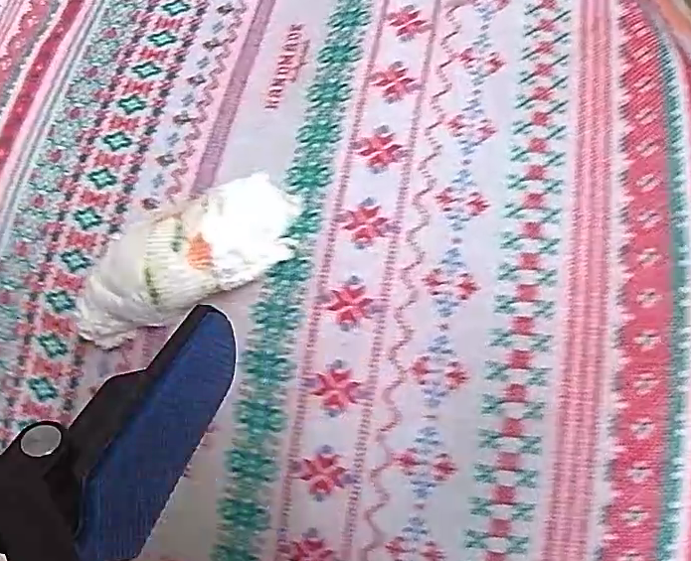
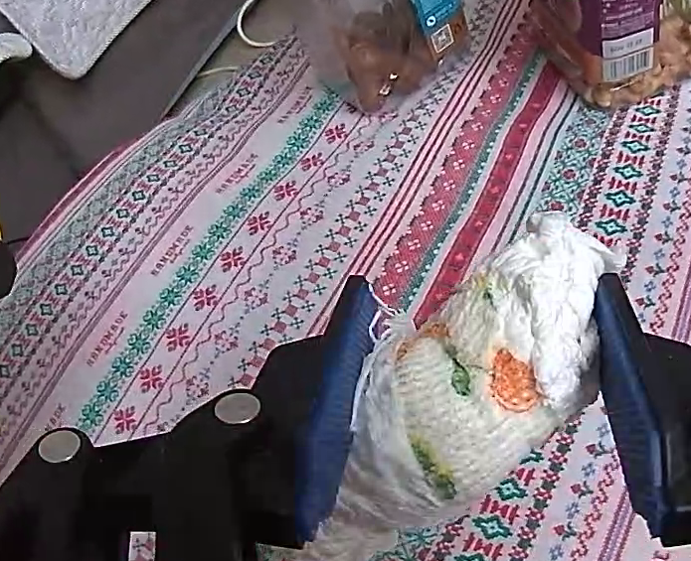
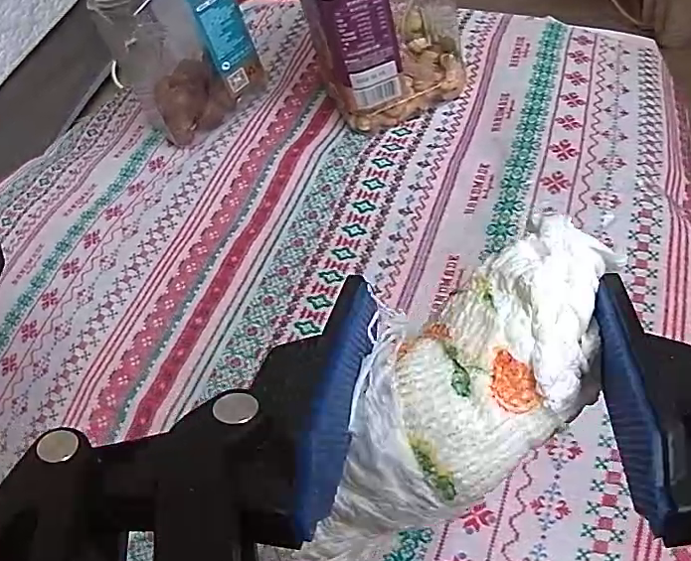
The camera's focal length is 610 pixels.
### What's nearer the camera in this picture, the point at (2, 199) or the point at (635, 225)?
the point at (635, 225)

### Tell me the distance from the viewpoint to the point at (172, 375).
approximately 13.7 inches

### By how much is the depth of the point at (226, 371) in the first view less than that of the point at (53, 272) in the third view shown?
12.1 inches

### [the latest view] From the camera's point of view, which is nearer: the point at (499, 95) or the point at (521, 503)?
the point at (521, 503)

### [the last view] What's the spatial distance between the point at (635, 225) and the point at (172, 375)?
approximately 11.0 inches

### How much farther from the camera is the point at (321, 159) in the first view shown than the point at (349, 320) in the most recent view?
4.3 inches

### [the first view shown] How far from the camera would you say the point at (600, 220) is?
approximately 7.8 inches

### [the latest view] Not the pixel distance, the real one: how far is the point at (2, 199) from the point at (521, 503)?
approximately 19.3 inches

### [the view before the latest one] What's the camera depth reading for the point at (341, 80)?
approximately 15.7 inches

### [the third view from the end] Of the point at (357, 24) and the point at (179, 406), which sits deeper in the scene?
the point at (357, 24)

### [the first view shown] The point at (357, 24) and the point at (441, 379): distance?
approximately 5.6 inches

